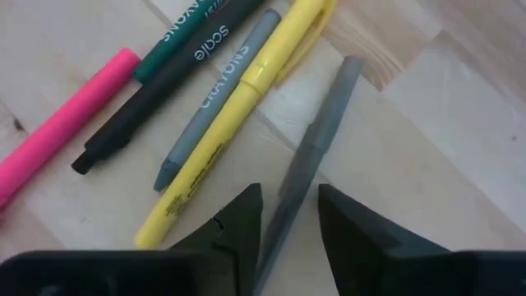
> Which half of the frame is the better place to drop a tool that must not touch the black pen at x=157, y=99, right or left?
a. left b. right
b
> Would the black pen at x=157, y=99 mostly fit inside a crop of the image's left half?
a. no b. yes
b
